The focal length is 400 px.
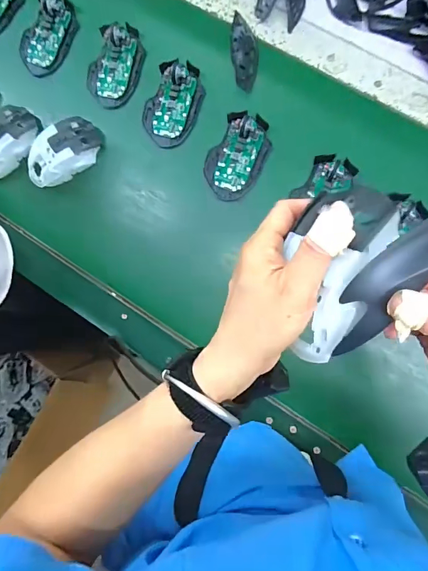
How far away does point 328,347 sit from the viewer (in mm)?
252

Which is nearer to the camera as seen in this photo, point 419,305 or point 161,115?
point 419,305

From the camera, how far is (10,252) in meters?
0.561

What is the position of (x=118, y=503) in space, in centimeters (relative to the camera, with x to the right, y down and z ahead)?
(-6.7, 15.3, 27.8)

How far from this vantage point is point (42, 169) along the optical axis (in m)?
0.554

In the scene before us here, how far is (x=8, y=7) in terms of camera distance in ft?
1.966

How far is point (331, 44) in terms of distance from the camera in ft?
1.744

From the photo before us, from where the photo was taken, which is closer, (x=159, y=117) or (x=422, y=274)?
(x=422, y=274)

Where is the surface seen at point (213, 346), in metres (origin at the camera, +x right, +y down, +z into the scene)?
(0.000, 0.040, 0.256)

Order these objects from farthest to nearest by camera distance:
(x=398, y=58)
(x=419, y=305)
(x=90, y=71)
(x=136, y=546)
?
(x=90, y=71)
(x=398, y=58)
(x=136, y=546)
(x=419, y=305)

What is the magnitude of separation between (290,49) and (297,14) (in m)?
0.045

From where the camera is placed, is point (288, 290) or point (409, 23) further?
point (409, 23)

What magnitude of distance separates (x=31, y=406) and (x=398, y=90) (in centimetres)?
108.5

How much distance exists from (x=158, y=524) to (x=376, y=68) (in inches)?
22.96

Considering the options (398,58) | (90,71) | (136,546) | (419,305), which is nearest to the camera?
(419,305)

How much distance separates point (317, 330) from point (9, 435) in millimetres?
1097

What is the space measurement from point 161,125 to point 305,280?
0.404 m

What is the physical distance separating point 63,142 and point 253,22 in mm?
310

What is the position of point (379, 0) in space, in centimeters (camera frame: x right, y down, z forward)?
(21.7, -37.4, 52.0)

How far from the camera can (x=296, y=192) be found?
0.529m

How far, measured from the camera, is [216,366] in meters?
0.251

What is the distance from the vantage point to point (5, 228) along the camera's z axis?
0.574 m

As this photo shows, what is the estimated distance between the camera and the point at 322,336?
0.823ft
